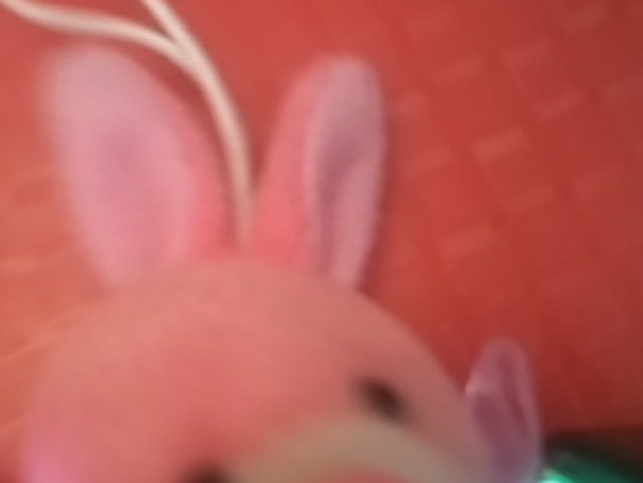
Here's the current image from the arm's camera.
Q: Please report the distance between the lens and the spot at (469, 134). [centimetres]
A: Estimated at 8.9cm.
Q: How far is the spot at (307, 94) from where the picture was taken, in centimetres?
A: Approximately 8.8cm.
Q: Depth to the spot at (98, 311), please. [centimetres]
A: Approximately 7.4cm.
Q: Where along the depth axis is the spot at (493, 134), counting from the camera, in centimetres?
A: I'd say 8.9cm.
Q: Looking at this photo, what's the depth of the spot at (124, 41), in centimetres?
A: 8.9cm from the camera.
